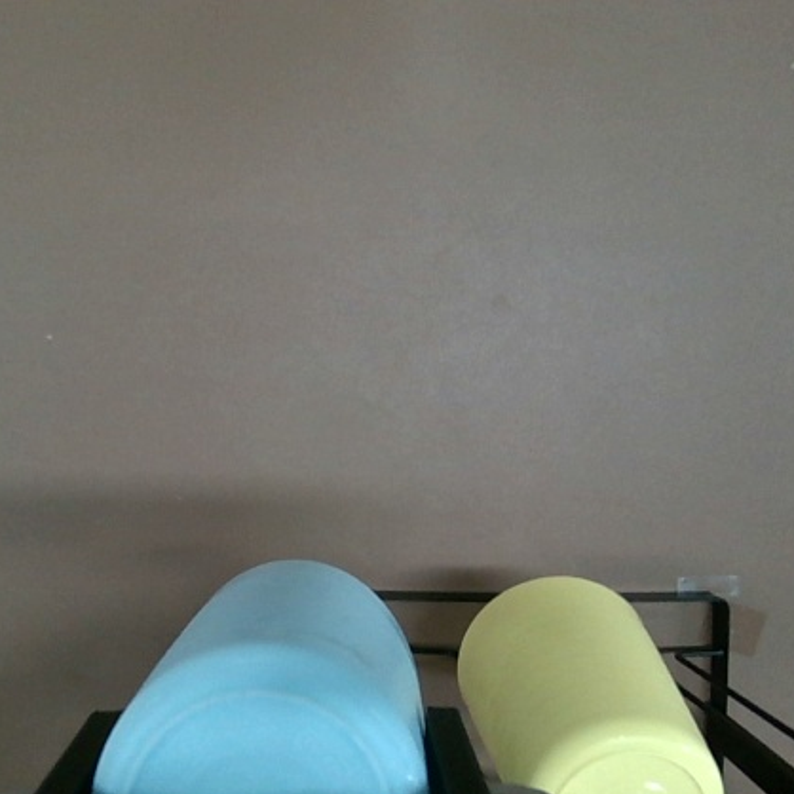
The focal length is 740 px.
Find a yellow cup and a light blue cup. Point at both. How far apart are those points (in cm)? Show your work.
Yellow cup: pixel (584, 701), depth ~ 21.8 cm
Light blue cup: pixel (259, 758), depth ~ 12.7 cm
Offset across the image ~ 9.1 cm
Depth offset = 21.8 - 12.7 = 9.1 cm
Distance = sqrt(offset across the image**2 + depth offset**2) = sqrt(9.1**2 + 9.1**2) = 12.9 cm
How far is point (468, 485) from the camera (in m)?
0.36
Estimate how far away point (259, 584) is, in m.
0.18
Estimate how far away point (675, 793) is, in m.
0.20
